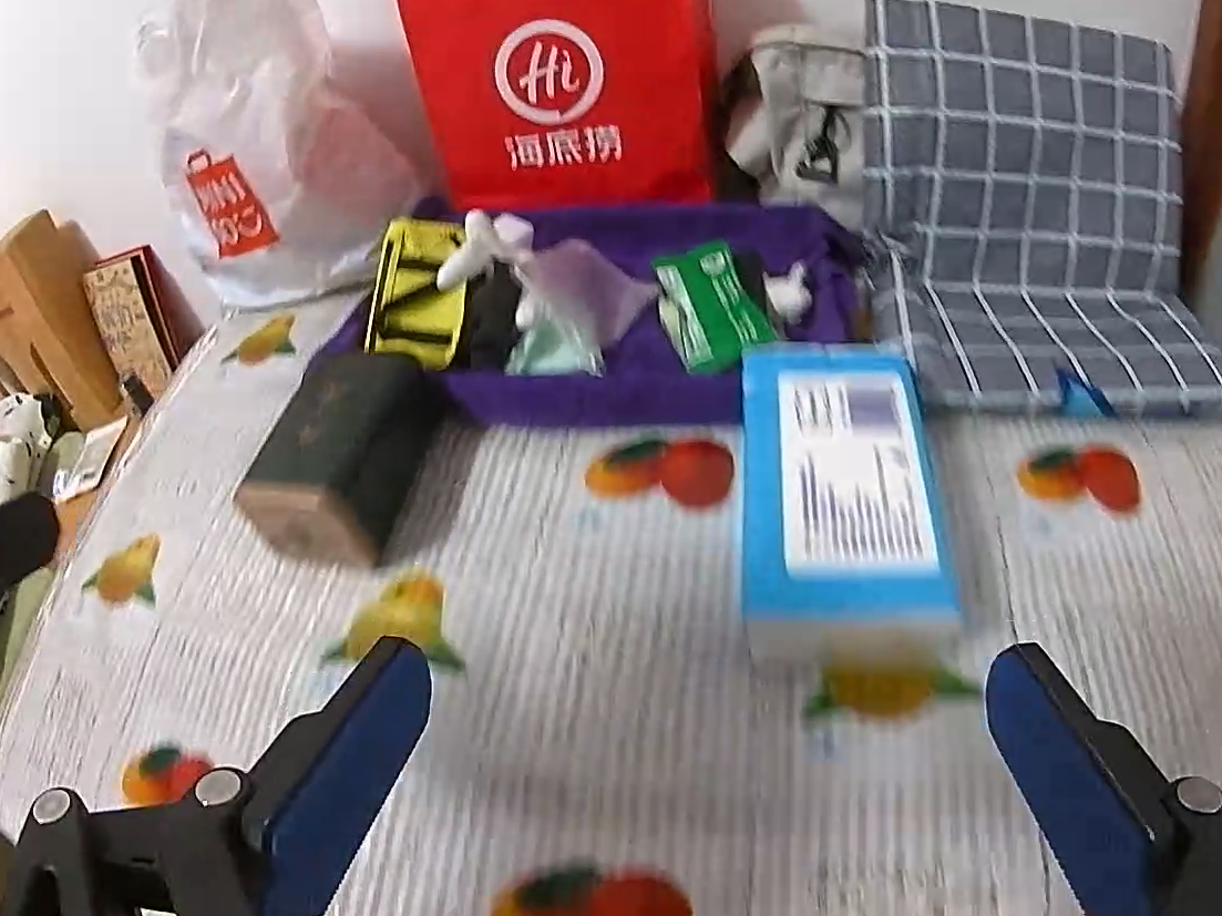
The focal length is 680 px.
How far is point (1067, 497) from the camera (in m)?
0.351
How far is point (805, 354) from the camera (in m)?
0.352
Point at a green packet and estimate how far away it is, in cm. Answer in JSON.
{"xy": [710, 317], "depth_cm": 42.3}
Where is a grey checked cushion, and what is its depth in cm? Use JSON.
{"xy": [1018, 146], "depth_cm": 41.3}
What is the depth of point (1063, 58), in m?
0.388
